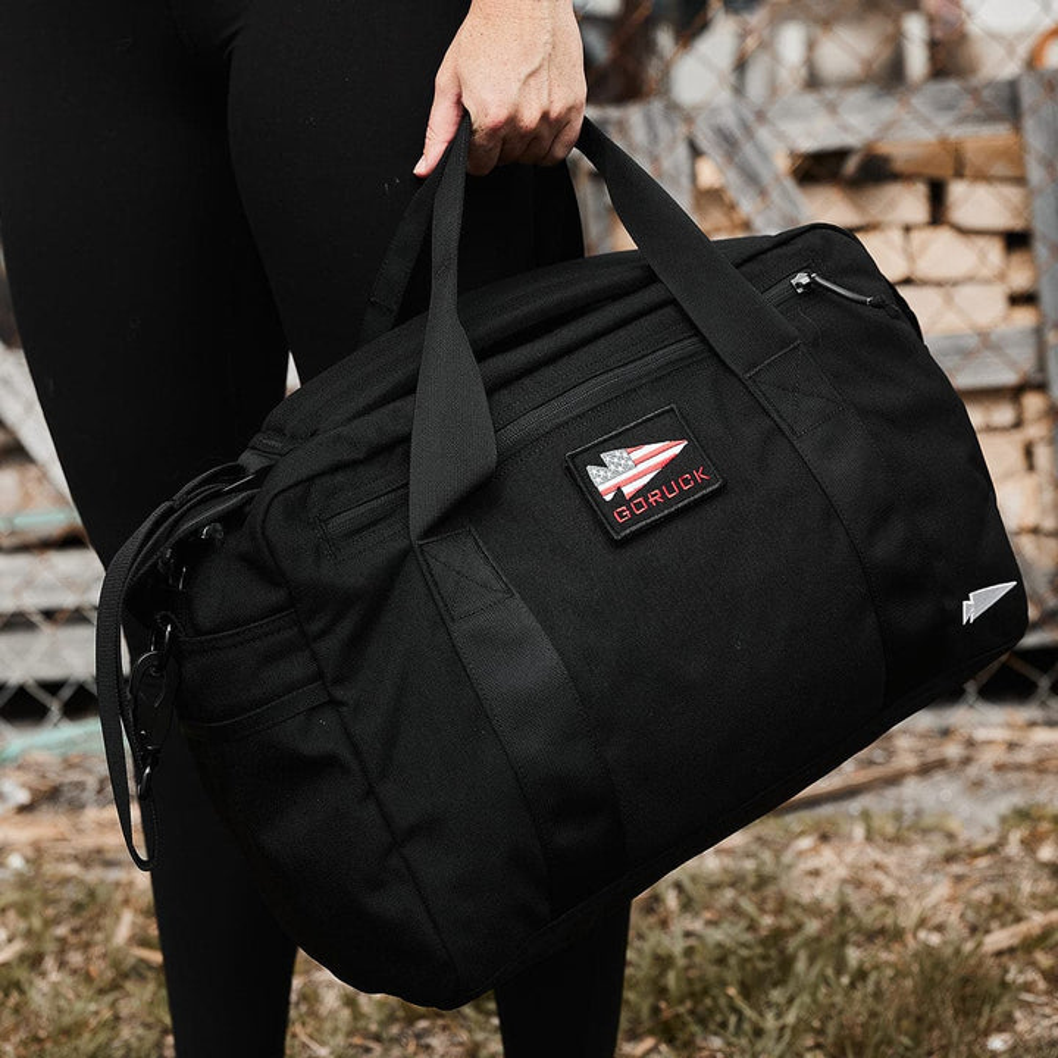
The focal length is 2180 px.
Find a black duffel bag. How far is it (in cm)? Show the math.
Location: (560, 588)
Opposite edges: (127, 838), (935, 368)
Apparent size = √((935 − 127)² + (838 − 368)²) = 935 px
Physical size ≈ 51.2 cm
Depth = focal length × physical size ÷ apparent size = 2180 × 51.2 ÷ 935 = 119.4 cm
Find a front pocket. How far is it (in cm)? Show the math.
Location: (510, 440)
Opposite edges: (328, 542), (698, 337)
Apparent size = √((698 − 328)² + (542 − 337)²) = 423 px
Physical size ≈ 23.6 cm
Depth = focal length × physical size ÷ apparent size = 2180 × 23.6 ÷ 423 = 121.6 cm
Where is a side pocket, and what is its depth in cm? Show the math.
Location: (306, 810)
Opposite edges: (215, 637), (423, 1004)
Apparent size = √((423 − 215)² + (1004 − 637)²) = 422 px
Physical size ≈ 22.7 cm
Depth = focal length × physical size ÷ apparent size = 2180 × 22.7 ÷ 422 = 117.3 cm
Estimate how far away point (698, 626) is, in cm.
119.8
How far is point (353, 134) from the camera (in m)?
1.208
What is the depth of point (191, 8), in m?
1.224
